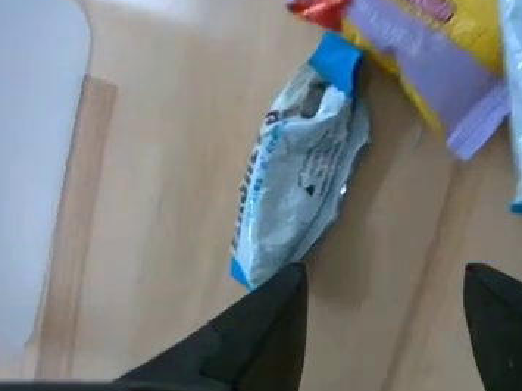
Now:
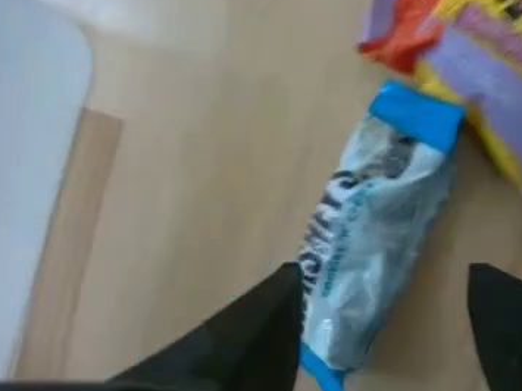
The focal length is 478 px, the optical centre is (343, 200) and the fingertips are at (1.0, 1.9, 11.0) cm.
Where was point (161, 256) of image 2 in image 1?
[149, 205]
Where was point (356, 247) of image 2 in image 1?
[273, 177]
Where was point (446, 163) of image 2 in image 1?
[353, 105]
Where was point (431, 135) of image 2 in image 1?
[341, 80]
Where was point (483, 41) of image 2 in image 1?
out of view
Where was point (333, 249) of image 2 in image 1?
[254, 179]
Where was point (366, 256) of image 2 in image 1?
[283, 186]
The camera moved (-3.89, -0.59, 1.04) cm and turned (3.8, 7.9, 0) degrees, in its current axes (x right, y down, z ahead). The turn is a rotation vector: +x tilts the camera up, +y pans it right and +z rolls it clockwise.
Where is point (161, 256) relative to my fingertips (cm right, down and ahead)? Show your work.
Same point in image 1: (149, 205)
Lens distortion: small
With the camera's turn undone = (149, 205) rotated by (-3.8, -7.9, 0) degrees = (66, 238)
Parallax in x = 66 − 161 = -95 px
Pixels from centre = 66 − 343 = -277 px
Depth = (focal length × move right − pixels from centre × move ahead) / parallax = (478 × (-3.89) − (-277) × 1.04) / (-95) = (-1859.42 − (-288.08)) / (-95) = -1571.34 / (-95) = 16.5 cm
Right of the camera = (x − centre x) × depth / focal length = (161 − 343) × 16.5 / 478 = -6.3 cm
Down from the camera = (y − centre y) × depth / focal length = (256 − 200) × 16.5 / 478 = 1.9 cm
Offset = (right, down, depth) − fingertips = (-6.3, 1.9, 16.5) − (1.0, 1.9, 11.0) = (-7.3, 0.0, 5.5) cm
Between the fingers? no
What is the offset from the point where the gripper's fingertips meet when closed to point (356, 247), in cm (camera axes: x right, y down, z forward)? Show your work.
Same point in image 1: (273, 177)
Lens distortion: small
With the camera's turn undone = (273, 177) rotated by (-3.8, -7.9, 0) degrees = (204, 209)
Parallax in x = 204 − 356 = -152 px
Pixels from centre = 204 − 343 = -139 px
Depth = (focal length × move right − pixels from centre × move ahead) / parallax = (478 × (-3.89) − (-139) × 1.04) / (-152) = (-1859.42 − (-144.56)) / (-152) = -1714.86 / (-152) = 11.3 cm
Right of the camera = (x − centre x) × depth / focal length = (356 − 343) × 11.3 / 478 = 0.3 cm
Down from the camera = (y − centre y) × depth / focal length = (247 − 200) × 11.3 / 478 = 1.1 cm
Offset = (right, down, depth) − fingertips = (0.3, 1.1, 11.3) − (1.0, 1.9, 11.0) = (-0.7, -0.8, 0.3) cm
Between the fingers? maybe
